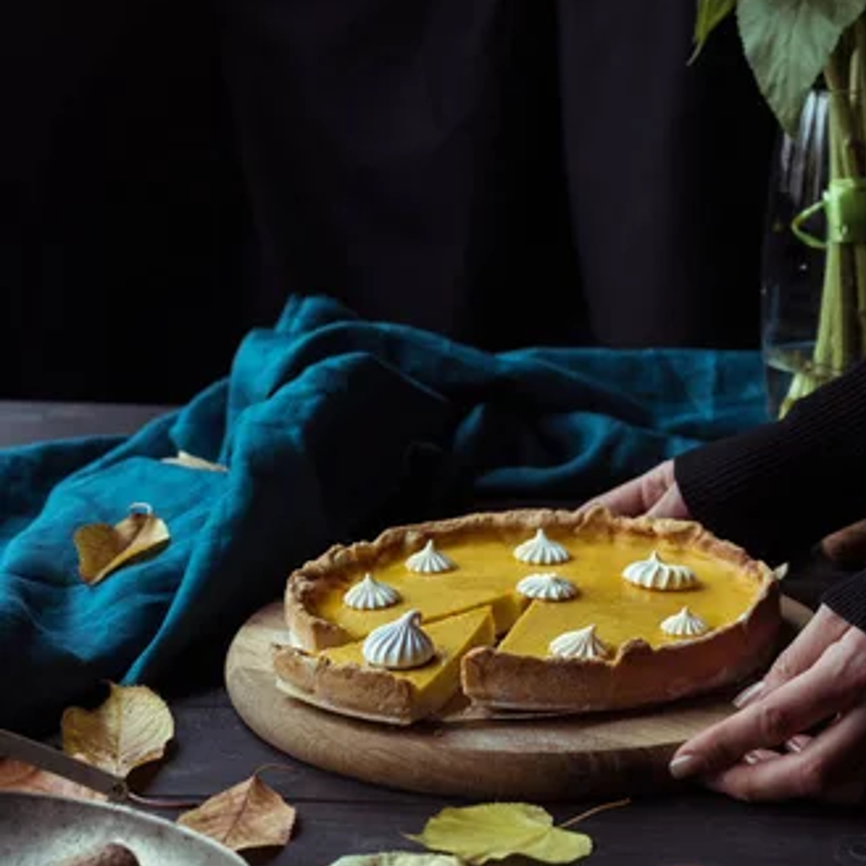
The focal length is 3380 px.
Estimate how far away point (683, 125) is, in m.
2.569
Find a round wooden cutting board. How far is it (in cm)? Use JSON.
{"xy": [469, 735], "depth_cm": 160.4}
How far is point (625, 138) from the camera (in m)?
2.620
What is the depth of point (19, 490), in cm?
207.7
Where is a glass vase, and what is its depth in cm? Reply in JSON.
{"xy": [848, 235], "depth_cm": 202.7}
